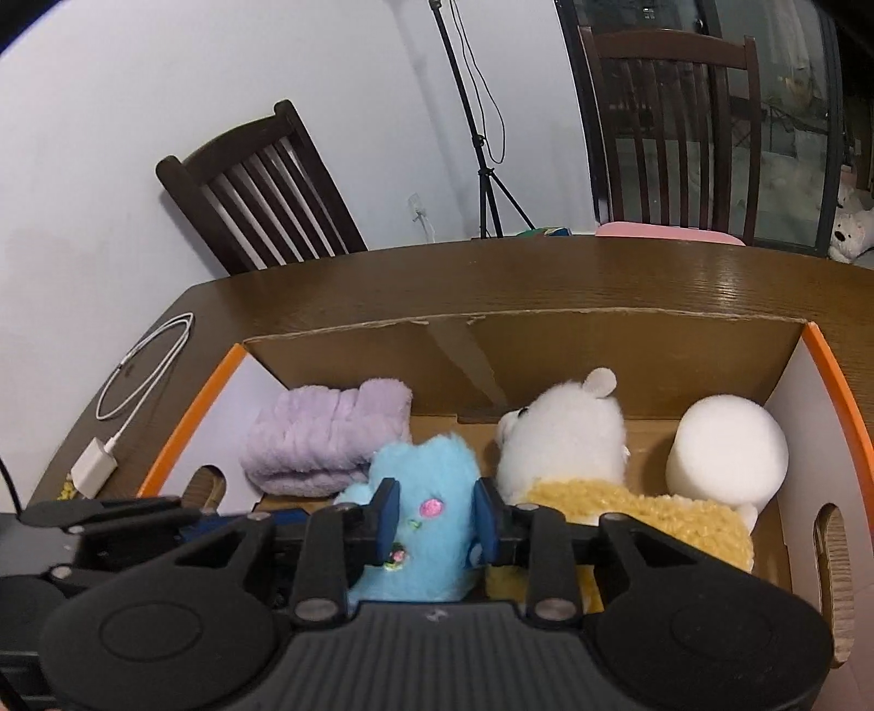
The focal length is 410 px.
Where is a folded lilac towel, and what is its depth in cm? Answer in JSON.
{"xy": [327, 437], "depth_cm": 20.5}
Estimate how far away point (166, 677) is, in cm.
3.2
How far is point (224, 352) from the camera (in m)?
0.391
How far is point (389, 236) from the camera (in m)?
1.238
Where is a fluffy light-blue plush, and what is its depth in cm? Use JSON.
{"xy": [426, 502], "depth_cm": 13.7}
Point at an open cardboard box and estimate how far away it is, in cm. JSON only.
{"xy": [601, 327], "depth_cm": 17.3}
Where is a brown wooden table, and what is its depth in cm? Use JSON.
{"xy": [546, 279], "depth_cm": 31.0}
